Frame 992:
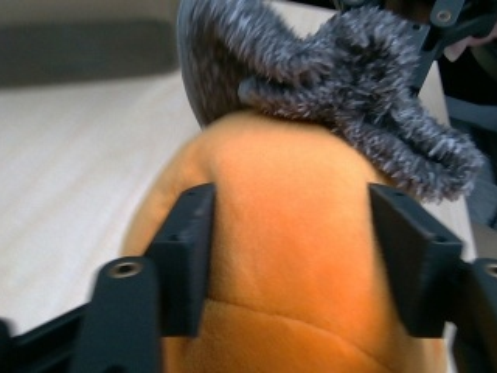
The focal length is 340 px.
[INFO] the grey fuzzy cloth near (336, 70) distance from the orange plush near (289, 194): 2.1 inches
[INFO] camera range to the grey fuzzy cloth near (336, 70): 4.5 inches
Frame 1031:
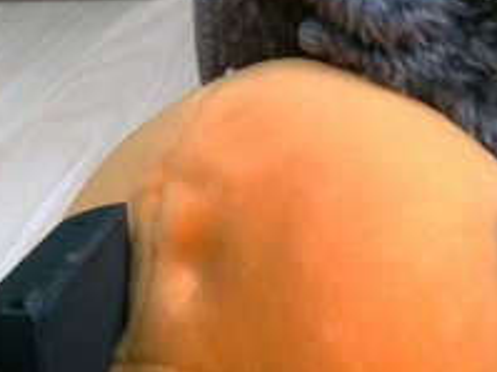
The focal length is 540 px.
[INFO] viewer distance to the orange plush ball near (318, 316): 3.0 inches
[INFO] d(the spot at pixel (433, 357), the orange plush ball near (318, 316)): 0.7 inches
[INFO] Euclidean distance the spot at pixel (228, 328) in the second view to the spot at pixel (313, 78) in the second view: 1.9 inches
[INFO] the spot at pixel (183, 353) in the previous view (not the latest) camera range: 3.1 inches
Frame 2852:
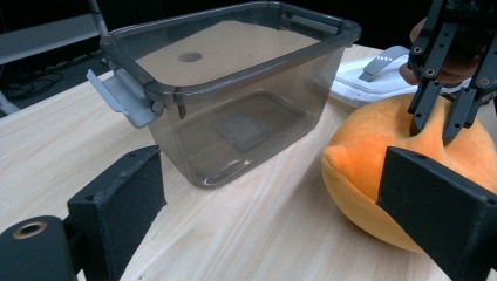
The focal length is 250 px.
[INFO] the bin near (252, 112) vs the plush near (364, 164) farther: the bin
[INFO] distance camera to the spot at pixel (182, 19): 11.5 inches
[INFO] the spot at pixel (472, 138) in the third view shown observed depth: 7.2 inches
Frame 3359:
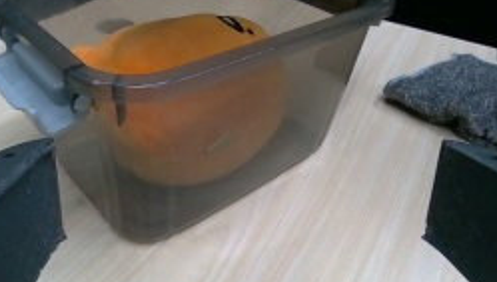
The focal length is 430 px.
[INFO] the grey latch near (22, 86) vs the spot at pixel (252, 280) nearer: the grey latch near (22, 86)
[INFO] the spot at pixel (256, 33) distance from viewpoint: 11.5 inches
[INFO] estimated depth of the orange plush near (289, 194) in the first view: 3.5 inches
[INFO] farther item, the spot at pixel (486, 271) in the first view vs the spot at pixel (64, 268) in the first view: the spot at pixel (64, 268) in the first view
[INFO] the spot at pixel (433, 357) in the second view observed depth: 3.0 inches
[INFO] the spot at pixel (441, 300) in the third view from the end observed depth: 3.1 inches
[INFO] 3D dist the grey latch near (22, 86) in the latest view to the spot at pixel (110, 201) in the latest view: 3.3 inches
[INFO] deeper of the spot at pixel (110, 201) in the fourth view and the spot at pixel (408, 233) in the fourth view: the spot at pixel (408, 233) in the fourth view
